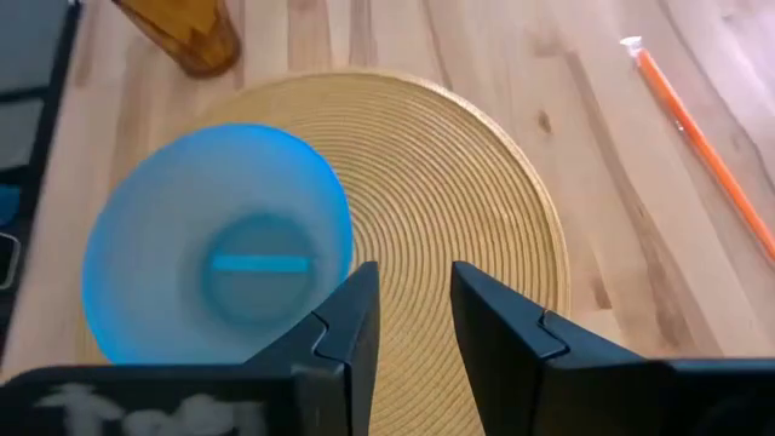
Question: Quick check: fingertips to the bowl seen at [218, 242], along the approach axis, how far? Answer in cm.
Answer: 18.5 cm.

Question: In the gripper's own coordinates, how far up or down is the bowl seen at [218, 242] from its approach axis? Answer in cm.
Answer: Down by 7.3 cm.

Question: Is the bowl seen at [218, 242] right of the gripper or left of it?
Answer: Left.

